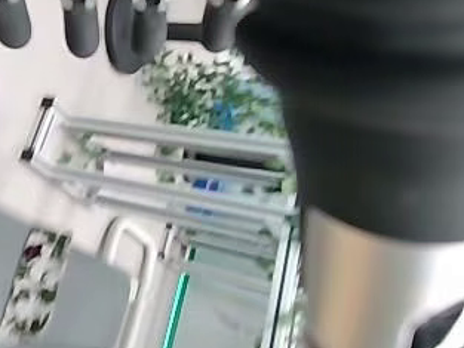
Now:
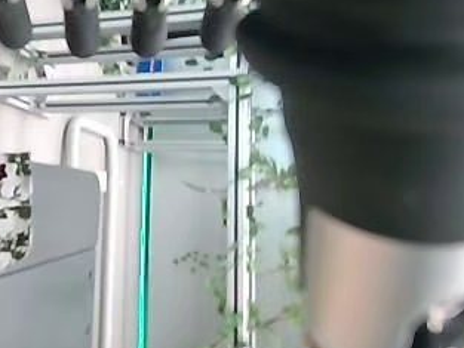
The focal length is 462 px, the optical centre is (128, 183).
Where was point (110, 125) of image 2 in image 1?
[153, 233]
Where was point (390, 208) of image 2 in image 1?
on the gripper
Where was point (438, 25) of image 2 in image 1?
on the gripper
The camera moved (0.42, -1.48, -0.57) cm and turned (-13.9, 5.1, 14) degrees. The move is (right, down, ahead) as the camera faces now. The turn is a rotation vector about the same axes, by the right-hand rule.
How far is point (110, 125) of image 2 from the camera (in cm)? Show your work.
In image 1: (153, 233)
Lens distortion: small
Without the rotation = (153, 233) rotated by (13.9, -5.1, -14) degrees = (110, 119)
Parallax in y = 119 - 125 = -6 px, too small to triangulate
Depth by eye ≈ 186.6 cm
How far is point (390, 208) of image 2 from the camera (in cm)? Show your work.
In image 1: it moves with the camera, so can't triangulate
Depth by eye ≈ 6.7 cm
